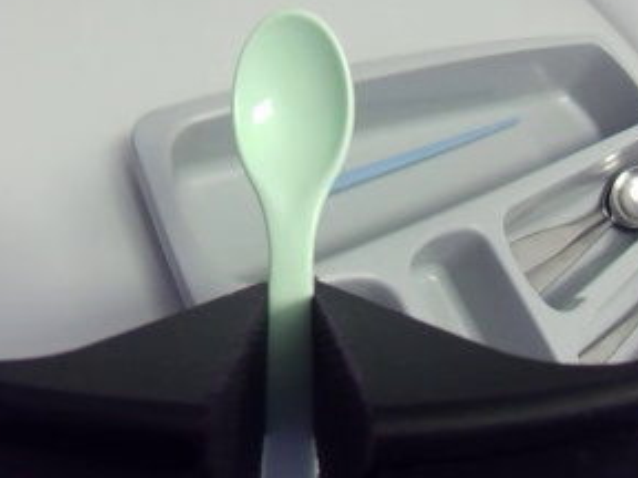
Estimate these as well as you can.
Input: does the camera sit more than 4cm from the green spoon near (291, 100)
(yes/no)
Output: Yes.
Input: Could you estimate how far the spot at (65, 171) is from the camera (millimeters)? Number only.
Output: 203
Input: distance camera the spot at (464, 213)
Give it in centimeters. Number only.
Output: 21.0
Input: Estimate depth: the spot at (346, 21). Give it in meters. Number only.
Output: 0.321
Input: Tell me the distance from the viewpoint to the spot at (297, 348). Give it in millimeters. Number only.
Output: 92
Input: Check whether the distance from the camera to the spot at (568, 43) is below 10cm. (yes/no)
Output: No.
